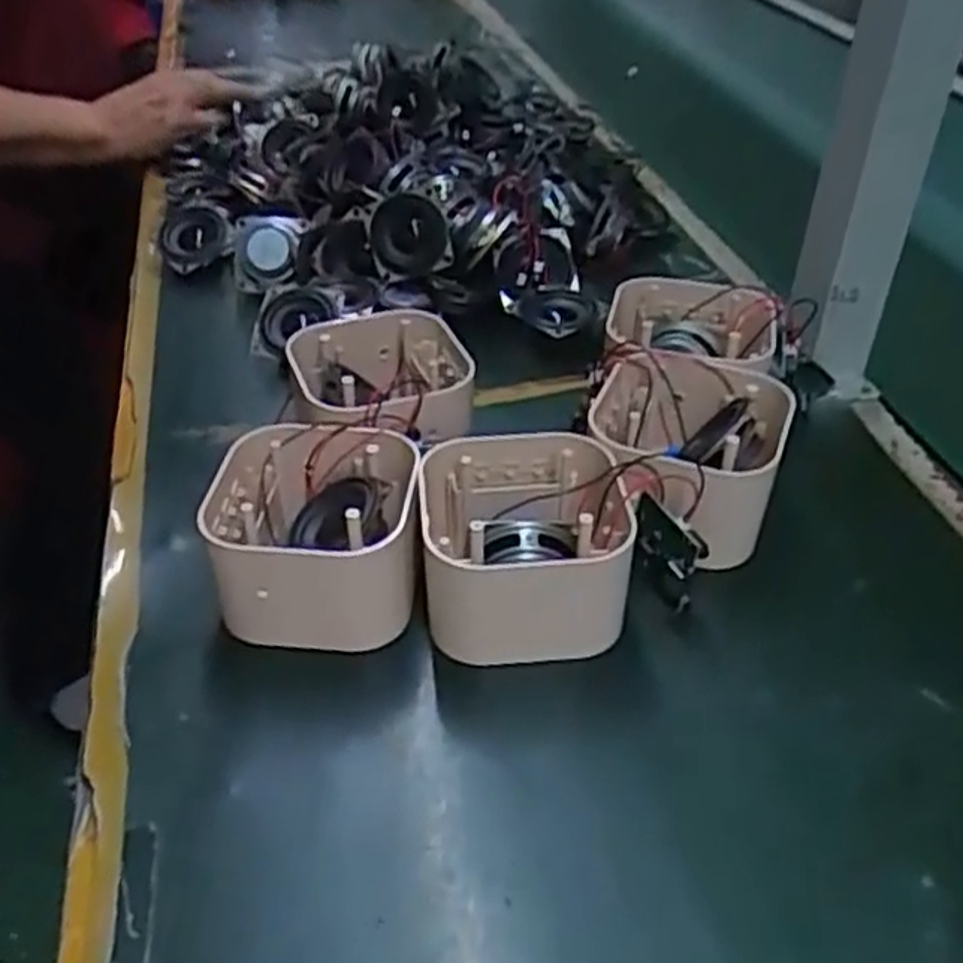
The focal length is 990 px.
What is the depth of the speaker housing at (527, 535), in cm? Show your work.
Opposite edges: (526, 433), (526, 663)
Physical size: about 10.3 cm
Apparent size = 663 - 433 = 230 px
Depth = focal length * physical size / apparent size = 990 * 10.3 / 230 = 44.3 cm
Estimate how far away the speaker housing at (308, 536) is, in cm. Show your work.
Opposite edges: (305, 423), (305, 650)
Physical size: about 10.3 cm
Apparent size = 650 - 423 = 227 px
Depth = focal length * physical size / apparent size = 990 * 10.3 / 227 = 44.9 cm
